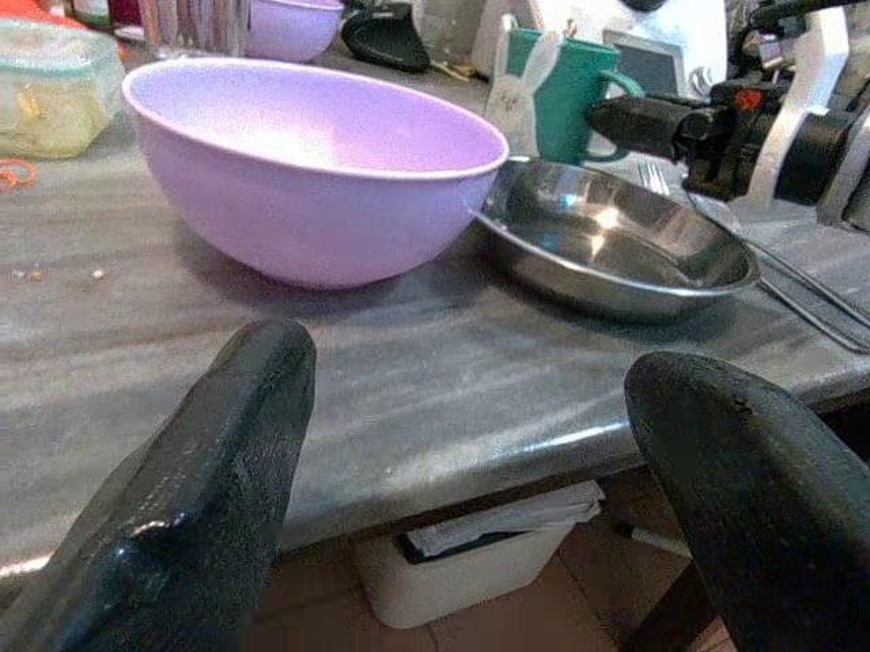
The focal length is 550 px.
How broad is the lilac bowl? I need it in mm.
Roughly 117 millimetres.
